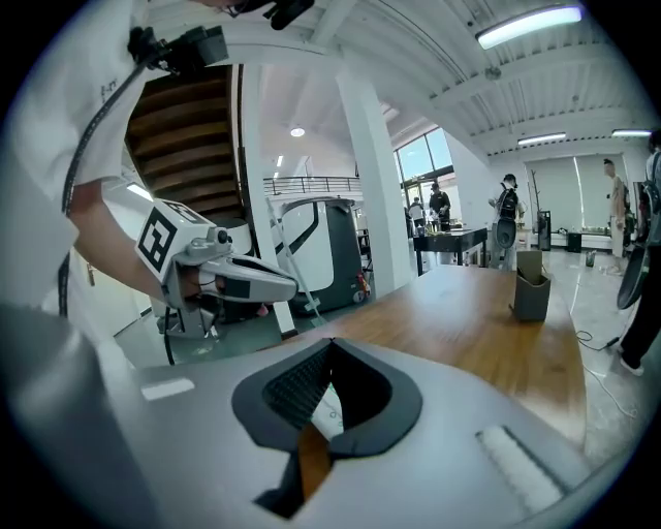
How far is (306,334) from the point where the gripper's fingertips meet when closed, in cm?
35.2

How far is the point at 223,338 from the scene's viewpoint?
3.846 feet

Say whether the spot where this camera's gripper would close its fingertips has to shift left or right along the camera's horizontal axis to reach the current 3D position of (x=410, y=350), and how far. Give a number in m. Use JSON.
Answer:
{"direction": "right", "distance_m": 0.174}

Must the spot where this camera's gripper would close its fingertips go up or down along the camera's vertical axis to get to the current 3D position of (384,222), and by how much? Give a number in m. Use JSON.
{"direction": "up", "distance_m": 0.344}

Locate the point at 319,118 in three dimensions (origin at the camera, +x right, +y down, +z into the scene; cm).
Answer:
(-45.5, -532.5, 451.9)

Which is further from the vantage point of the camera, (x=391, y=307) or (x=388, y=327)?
(x=391, y=307)

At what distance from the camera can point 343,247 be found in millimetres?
1409

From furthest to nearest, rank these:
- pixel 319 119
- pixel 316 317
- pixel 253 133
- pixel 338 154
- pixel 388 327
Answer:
pixel 338 154, pixel 319 119, pixel 316 317, pixel 253 133, pixel 388 327

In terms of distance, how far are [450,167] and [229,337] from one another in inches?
291.41

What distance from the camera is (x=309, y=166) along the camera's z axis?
6.11 metres

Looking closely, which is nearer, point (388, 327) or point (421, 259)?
point (388, 327)

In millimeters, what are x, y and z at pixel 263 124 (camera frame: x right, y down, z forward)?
(-2620, -5328, 4547)

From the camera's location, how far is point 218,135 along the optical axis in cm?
125.4

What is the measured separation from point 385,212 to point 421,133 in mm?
6869

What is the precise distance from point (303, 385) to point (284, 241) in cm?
96.6

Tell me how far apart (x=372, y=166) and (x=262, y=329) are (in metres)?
1.65

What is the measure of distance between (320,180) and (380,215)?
6585 millimetres

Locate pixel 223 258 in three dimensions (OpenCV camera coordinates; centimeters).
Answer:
(-13.3, -0.5, 17.0)

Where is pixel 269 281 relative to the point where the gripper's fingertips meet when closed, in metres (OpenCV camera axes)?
(-0.057, -0.034, 0.046)

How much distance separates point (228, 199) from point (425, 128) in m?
7.14

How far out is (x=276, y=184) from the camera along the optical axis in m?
5.85

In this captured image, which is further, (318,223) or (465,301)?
(318,223)

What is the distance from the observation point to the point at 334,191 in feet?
22.79

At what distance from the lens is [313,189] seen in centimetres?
655.3

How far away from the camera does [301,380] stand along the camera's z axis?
73mm

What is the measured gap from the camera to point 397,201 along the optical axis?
3.538 feet

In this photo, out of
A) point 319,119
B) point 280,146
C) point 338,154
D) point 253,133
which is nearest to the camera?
point 253,133
